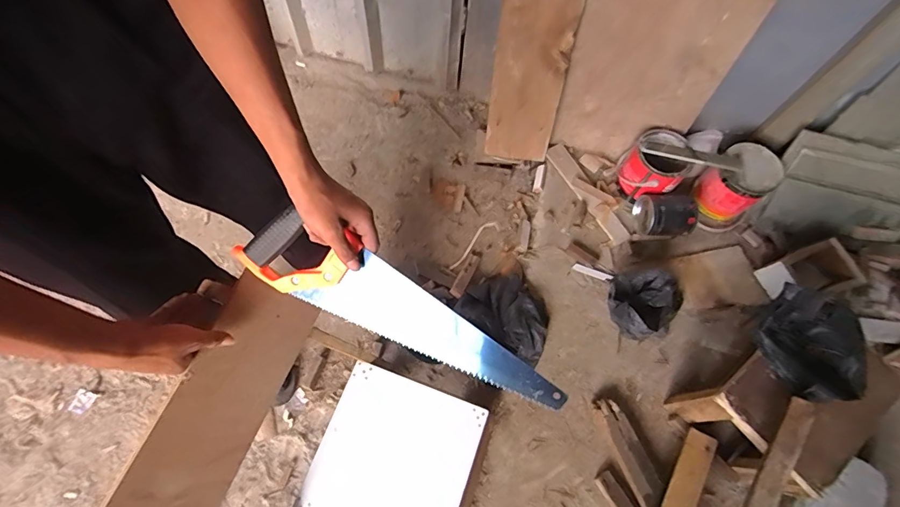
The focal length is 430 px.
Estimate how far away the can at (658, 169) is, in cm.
117.9
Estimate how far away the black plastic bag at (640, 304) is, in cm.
103.4
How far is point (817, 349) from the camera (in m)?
0.775
